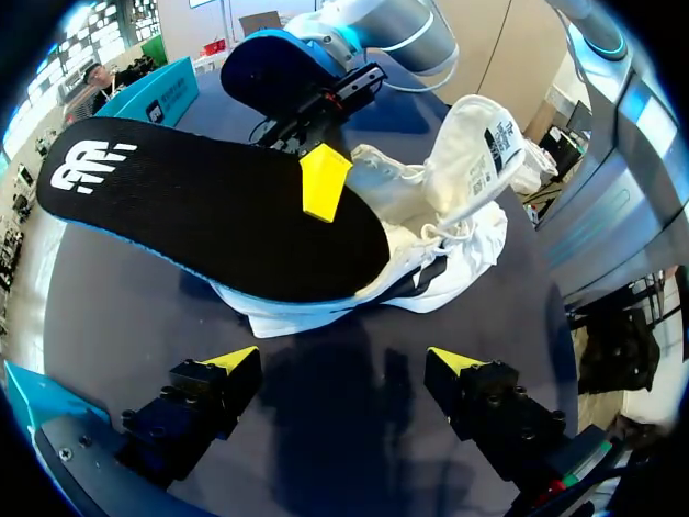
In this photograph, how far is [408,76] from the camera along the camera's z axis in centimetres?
51.7

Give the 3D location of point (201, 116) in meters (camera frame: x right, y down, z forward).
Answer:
(-0.318, -0.318, 0.372)

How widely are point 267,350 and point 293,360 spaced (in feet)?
0.08

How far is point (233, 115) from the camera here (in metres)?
0.36

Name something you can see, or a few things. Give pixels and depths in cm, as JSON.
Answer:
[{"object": "insole", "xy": [216, 213], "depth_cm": 8.4}]

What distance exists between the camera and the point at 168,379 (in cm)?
16.1

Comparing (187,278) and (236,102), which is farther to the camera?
(236,102)

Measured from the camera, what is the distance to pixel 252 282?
91 mm

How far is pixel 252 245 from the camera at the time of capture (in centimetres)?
9.4

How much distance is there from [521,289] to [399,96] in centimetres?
46.7

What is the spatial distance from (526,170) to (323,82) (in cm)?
203.8

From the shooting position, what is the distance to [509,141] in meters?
0.09

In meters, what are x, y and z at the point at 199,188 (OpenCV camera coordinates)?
(-0.060, -0.029, 0.079)

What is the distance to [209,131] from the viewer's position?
1.117 feet

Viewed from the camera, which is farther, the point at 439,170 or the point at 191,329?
the point at 191,329

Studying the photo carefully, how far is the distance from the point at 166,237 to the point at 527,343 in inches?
12.99

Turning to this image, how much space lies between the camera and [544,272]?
0.24 m

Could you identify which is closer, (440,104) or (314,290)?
(314,290)
